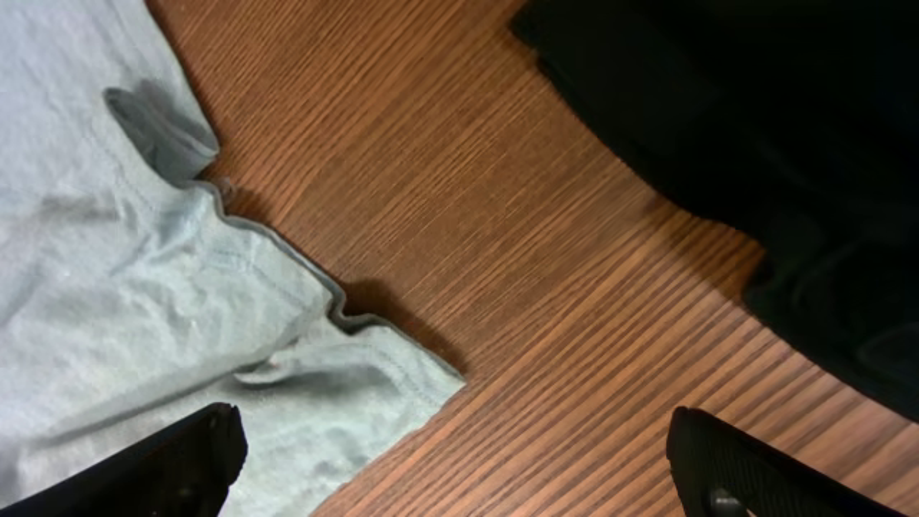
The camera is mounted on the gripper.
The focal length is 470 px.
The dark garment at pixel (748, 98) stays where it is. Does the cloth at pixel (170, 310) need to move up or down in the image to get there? Up
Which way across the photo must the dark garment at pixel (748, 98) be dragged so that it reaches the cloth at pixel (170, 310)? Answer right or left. Left
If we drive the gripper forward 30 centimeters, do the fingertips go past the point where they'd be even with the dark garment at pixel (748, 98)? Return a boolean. True
